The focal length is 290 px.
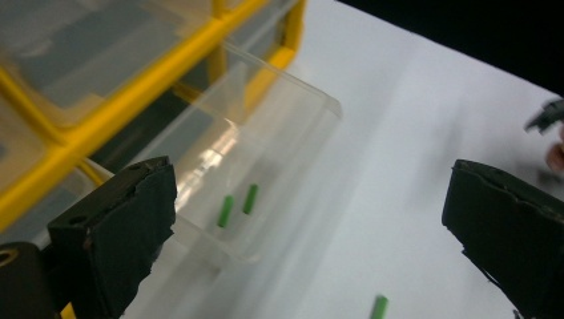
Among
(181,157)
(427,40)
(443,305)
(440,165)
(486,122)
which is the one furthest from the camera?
(427,40)

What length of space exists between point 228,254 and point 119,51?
10.8cm

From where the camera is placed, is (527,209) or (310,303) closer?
(527,209)

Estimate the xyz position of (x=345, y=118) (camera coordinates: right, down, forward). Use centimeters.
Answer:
(6.9, -4.5, 31.8)

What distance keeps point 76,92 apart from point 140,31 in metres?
0.042

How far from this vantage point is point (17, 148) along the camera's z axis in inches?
4.50

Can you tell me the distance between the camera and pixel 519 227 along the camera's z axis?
0.215 ft

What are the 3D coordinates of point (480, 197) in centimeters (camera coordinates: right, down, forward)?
(5.2, 1.0, 7.6)

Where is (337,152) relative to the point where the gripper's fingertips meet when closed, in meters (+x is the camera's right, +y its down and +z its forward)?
(0.046, -0.015, 0.181)

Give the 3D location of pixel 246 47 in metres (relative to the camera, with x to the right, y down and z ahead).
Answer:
(-0.027, -0.085, 0.218)

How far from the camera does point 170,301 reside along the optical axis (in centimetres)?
20.8

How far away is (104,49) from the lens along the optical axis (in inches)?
5.06

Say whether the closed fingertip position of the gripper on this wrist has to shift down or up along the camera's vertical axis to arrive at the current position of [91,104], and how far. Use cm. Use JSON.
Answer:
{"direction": "up", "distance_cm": 3.4}

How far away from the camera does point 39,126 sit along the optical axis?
11.6 centimetres

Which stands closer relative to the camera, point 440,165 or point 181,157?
point 181,157

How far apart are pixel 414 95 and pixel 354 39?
0.114 metres

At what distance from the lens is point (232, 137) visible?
11.17 inches

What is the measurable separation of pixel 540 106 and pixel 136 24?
468 mm

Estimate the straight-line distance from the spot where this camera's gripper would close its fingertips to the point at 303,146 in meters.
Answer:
0.055

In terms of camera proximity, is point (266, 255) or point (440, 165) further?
point (440, 165)

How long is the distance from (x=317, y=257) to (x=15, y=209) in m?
0.193

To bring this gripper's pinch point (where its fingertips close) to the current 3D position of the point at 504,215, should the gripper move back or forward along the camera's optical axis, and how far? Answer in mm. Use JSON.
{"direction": "back", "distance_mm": 44}

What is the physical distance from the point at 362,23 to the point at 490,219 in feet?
1.342

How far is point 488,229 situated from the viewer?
0.074 meters

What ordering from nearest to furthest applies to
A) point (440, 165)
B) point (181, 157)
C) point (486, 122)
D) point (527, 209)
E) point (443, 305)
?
point (527, 209) → point (181, 157) → point (443, 305) → point (440, 165) → point (486, 122)

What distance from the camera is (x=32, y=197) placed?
4.84 inches

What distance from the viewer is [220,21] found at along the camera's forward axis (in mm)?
190
